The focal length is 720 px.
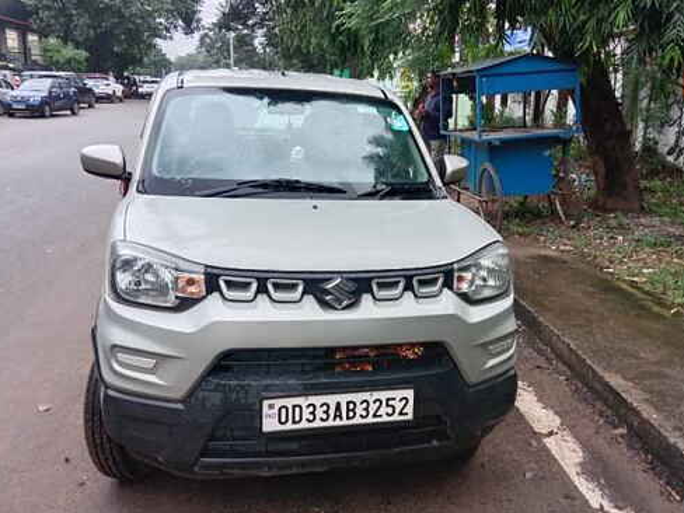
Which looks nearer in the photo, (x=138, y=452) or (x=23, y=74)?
(x=138, y=452)

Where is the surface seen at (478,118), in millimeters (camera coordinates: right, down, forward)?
(1503, -1517, 7874)

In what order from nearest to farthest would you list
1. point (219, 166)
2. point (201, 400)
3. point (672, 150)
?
point (201, 400) < point (219, 166) < point (672, 150)

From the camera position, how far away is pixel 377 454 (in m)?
2.70

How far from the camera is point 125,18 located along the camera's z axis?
1836 inches

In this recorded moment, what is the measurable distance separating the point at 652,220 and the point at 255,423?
23.7 ft

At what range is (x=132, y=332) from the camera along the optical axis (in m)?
2.58

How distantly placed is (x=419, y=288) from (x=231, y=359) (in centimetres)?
74

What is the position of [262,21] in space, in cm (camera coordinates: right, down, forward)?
(-542, -1612, 4977)

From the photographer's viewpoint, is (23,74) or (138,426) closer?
(138,426)

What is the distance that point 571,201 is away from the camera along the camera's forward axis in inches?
343

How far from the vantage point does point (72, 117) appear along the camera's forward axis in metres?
29.1

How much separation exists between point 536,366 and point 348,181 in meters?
1.89

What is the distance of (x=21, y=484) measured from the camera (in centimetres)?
317

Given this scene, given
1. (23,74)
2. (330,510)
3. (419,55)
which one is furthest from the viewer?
(23,74)

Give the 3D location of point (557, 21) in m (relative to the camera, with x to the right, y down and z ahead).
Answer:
(2.08, -2.27, 6.91)

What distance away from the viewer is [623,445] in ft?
11.7

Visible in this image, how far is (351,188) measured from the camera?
3583 millimetres

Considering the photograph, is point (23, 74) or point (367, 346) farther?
point (23, 74)

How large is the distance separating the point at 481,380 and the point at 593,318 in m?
2.59

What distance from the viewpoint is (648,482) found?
3230mm

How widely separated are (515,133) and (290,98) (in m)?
4.62

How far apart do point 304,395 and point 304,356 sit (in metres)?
0.14
